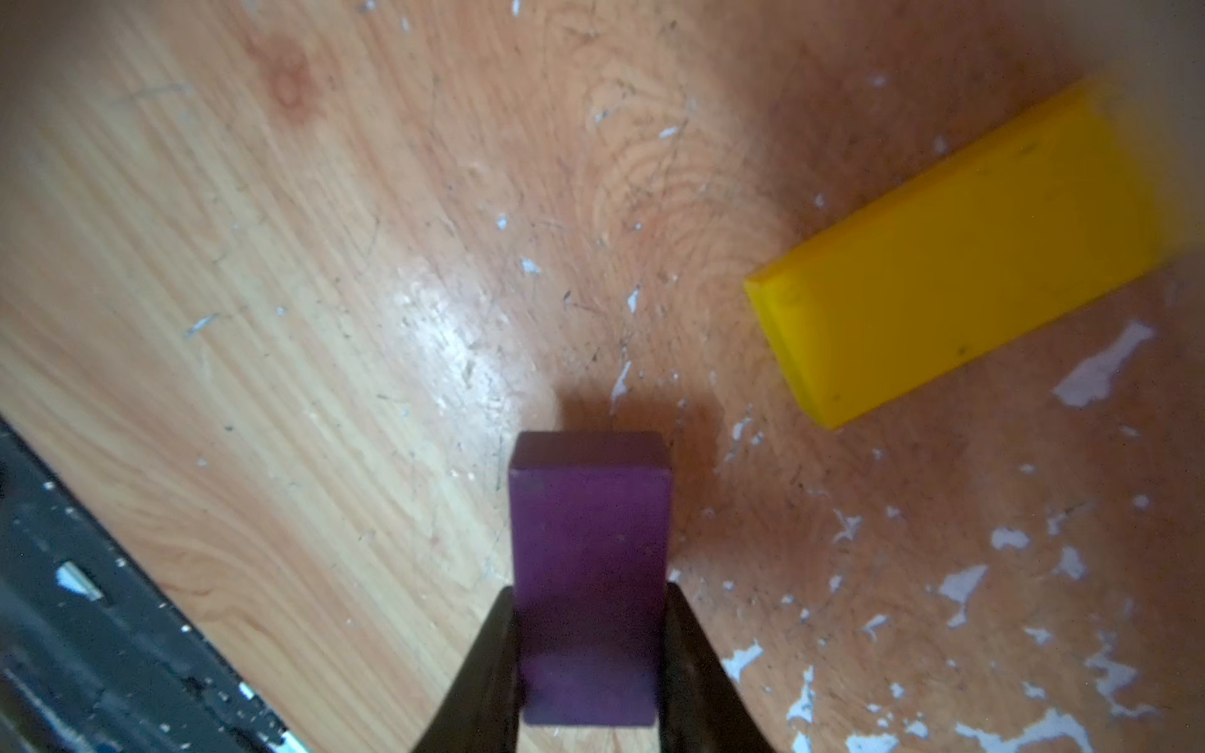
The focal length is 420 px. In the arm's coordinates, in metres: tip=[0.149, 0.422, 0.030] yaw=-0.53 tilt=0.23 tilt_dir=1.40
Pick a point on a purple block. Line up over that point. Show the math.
Purple block: at (590, 555)
Spot straight below the gripper: (593, 610)
Gap right in the image ≈ 0.001 m
Gap up in the image ≈ 0.022 m
Image right, in the arm's axes = (cos(yaw), sin(yaw)) = (cos(-0.53), sin(-0.53)) = (0.863, -0.506)
Image up, in the arm's axes = (-sin(yaw), cos(yaw)) = (0.506, 0.863)
Move = gap right * image right + gap up * image up = 0.001 * (0.863, -0.506) + 0.022 * (0.506, 0.863) = (0.012, 0.018) m
New position = tip + move = (0.149, 0.422) + (0.012, 0.018) = (0.161, 0.440) m
Distance to move = sqrt(0.012^2 + 0.018^2) = 0.022 m
Lined up already (within 0.02 m)? 0.022 >= 0.02, so no
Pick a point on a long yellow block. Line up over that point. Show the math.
Long yellow block: at (958, 253)
Spot straight below the gripper: (593, 610)
Gap right in the image ≈ 0.063 m
Gap up in the image ≈ 0.073 m
Image right, in the arm's axes = (cos(yaw), sin(yaw)) = (cos(-0.53), sin(-0.53)) = (0.863, -0.506)
Image up, in the arm's axes = (-sin(yaw), cos(yaw)) = (0.506, 0.863)
Move = gap right * image right + gap up * image up = 0.063 * (0.863, -0.506) + 0.073 * (0.506, 0.863) = (0.091, 0.031) m
New position = tip + move = (0.149, 0.422) + (0.091, 0.031) = (0.240, 0.453) m
Distance to move = sqrt(0.091^2 + 0.031^2) = 0.096 m
Lined up already (within 0.02 m)? 0.096 >= 0.02, so no
